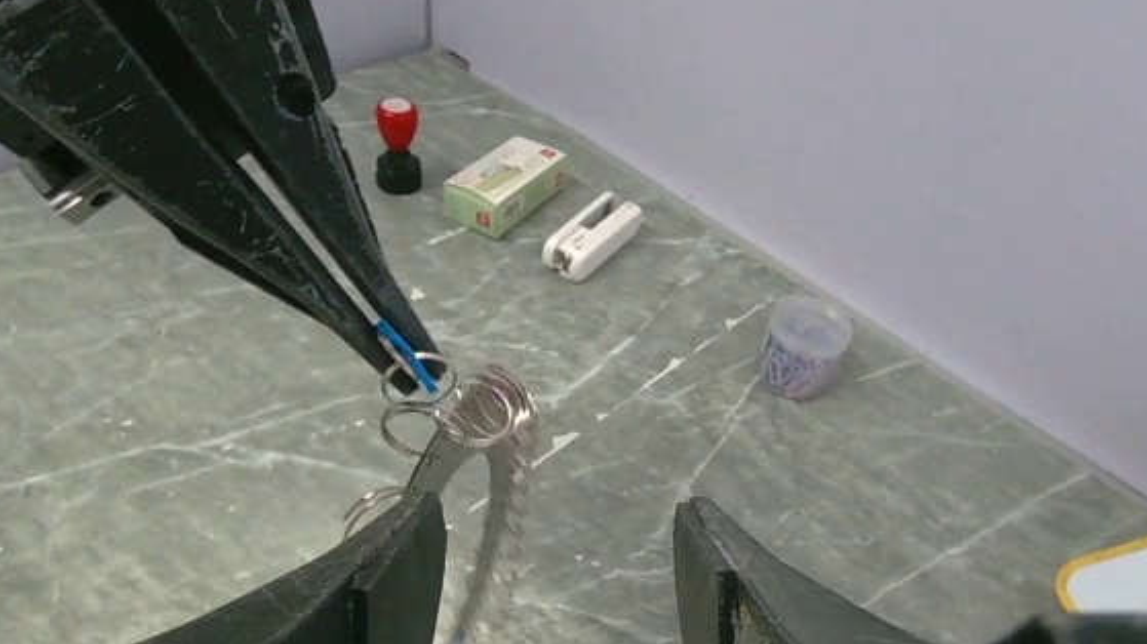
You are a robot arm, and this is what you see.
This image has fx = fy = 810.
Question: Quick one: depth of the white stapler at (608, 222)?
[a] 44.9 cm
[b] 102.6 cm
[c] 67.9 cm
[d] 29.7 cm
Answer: c

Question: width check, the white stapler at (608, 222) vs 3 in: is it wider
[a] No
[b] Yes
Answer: a

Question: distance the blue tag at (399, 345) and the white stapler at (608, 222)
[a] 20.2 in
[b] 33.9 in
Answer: a

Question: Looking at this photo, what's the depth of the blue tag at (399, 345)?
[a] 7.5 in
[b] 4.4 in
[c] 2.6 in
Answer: a

